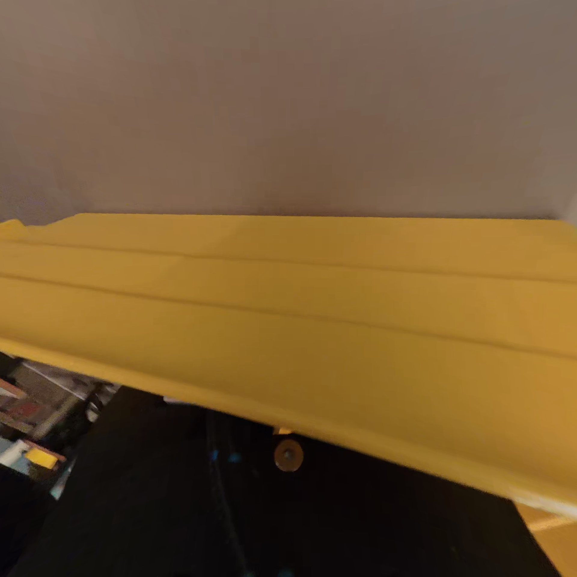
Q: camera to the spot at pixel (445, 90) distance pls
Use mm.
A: 82 millimeters
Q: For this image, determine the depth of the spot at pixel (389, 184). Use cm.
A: 10.6 centimeters
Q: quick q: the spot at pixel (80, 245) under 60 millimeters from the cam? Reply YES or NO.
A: NO
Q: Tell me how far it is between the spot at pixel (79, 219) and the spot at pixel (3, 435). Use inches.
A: 140.8 inches
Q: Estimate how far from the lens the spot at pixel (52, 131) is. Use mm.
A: 137 millimeters
